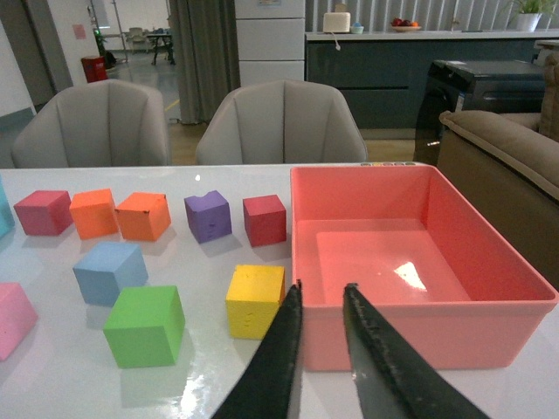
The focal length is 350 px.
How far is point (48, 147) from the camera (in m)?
1.036
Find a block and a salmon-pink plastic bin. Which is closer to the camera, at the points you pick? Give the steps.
Block: at (144, 326), depth ≈ 34.8 cm
Salmon-pink plastic bin: at (393, 230), depth ≈ 59.8 cm
Depths: 34.8 < 59.8
Closer to the camera: block
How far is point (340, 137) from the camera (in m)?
1.000
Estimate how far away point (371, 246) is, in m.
0.563
